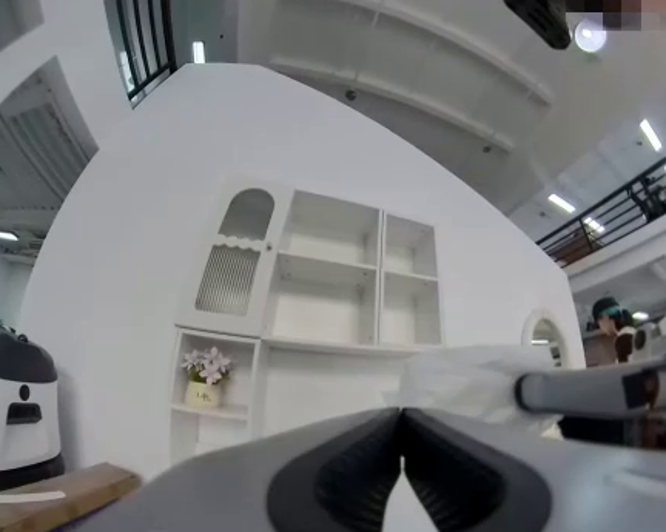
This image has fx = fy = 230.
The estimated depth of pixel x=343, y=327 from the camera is 106 cm.
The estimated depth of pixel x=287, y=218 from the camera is 99 cm.
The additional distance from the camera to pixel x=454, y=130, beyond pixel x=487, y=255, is 281 cm.
